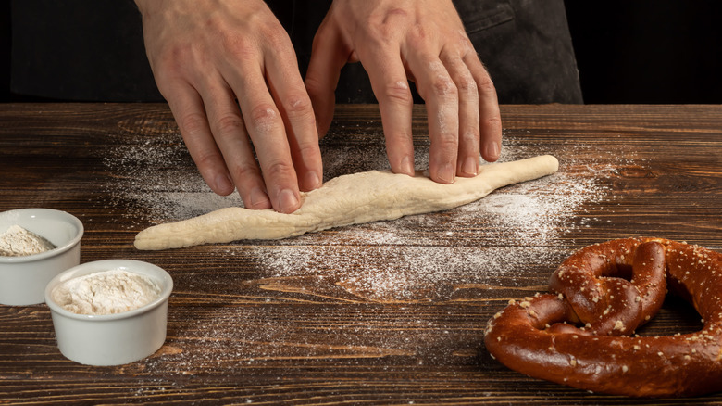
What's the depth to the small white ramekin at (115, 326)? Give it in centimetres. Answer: 64.8 centimeters, roughly.
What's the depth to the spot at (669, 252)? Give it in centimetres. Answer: 73.1 centimeters, roughly.
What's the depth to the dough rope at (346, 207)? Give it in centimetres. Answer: 82.3 centimeters, roughly.
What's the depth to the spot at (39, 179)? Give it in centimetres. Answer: 90.5 centimeters, roughly.
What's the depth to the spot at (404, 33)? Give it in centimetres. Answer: 88.9 centimeters, roughly.
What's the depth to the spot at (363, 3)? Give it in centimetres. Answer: 91.3 centimeters, roughly.
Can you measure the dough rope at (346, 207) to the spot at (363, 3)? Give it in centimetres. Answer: roughly 20.0 centimeters
